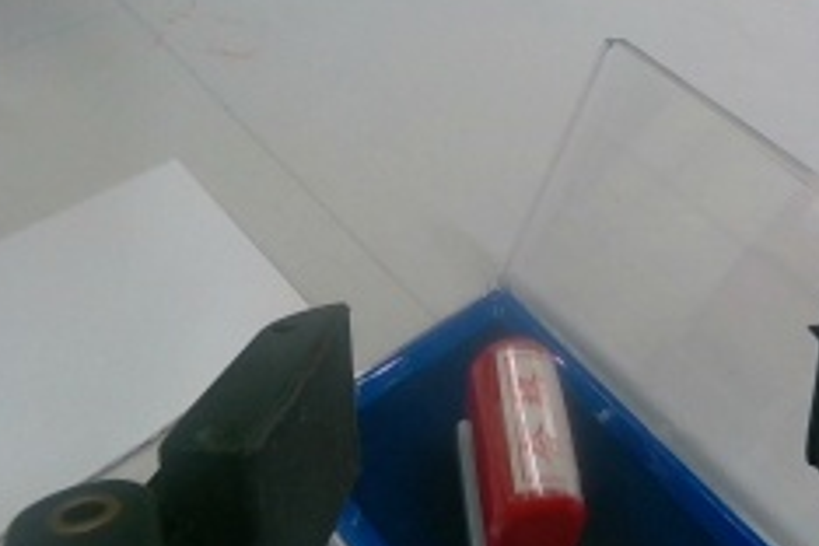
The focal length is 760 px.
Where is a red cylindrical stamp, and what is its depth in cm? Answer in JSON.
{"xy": [516, 397], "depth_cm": 15.8}
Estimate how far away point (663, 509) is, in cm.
20.1
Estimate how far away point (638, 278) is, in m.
0.244
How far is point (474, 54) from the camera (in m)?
0.334
